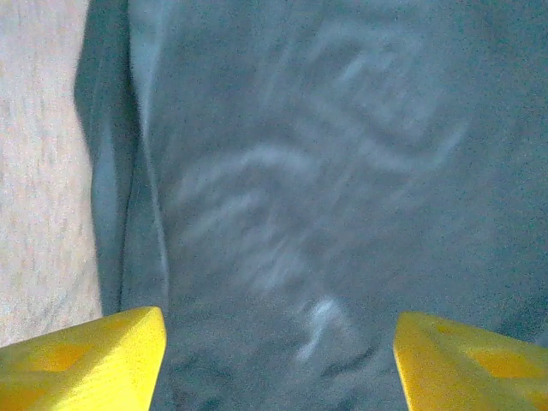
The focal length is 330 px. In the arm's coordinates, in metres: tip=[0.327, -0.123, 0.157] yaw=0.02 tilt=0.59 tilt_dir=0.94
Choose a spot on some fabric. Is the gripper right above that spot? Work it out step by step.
Fabric: at (318, 170)
Where the gripper would land: (201, 254)
Error right in the image ≈ 0.085 m
Error up in the image ≈ 0.057 m
Image right, in the arm's axes = (cos(yaw), sin(yaw)) = (cos(0.02), sin(0.02)) = (1.000, 0.020)
Image up, in the arm's axes = (-sin(yaw), cos(yaw)) = (-0.020, 1.000)
Move = error right × image right + error up × image up = 0.085 × (1.000, 0.020) + 0.057 × (-0.020, 1.000) = (0.084, 0.059) m
New position = tip + move = (0.327, -0.123) + (0.084, 0.059) = (0.411, -0.064) m
Length of the move = √(0.084² + 0.059²) = 0.103 m
Lined up (within 0.02 m)? 0.103 ≥ 0.02, so no
